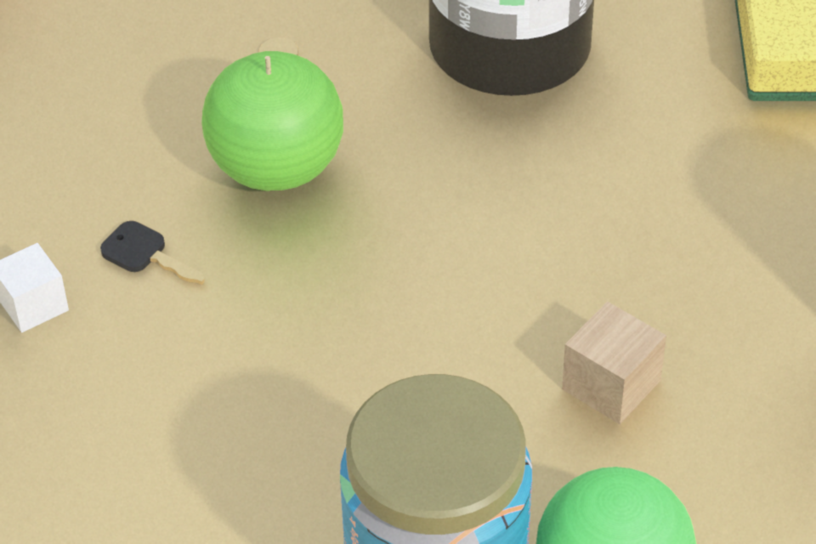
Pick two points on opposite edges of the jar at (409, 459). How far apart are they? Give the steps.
True span ≈ 7.3 cm
Opposite edges: (342, 459), (529, 459)
Span in pixels = 529 - 342 = 187 px
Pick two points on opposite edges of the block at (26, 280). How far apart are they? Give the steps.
True span ≈ 3.5 cm
Opposite edges: (14, 254), (46, 321)
Span in pixels = √((46 - 14)² + (321 - 254)²) = 74 px
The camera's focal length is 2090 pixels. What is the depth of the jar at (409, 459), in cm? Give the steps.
Depth = focal length · true span / span in pixels = 2090 · 7.3 / 187 = 81.6 cm
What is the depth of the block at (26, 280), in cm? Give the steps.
Depth = focal length · true span / span in pixels = 2090 · 3.5 / 74 = 98.9 cm
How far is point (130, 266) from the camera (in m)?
1.02
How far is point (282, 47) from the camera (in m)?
1.12
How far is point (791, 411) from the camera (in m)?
0.96
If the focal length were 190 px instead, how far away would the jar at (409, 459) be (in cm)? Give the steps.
Depth = focal length · true span / span in pixels = 190 · 7.3 / 187 = 7.4 cm
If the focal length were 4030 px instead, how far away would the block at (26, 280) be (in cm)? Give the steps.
Depth = focal length · true span / span in pixels = 4030 · 3.5 / 74 = 190.6 cm
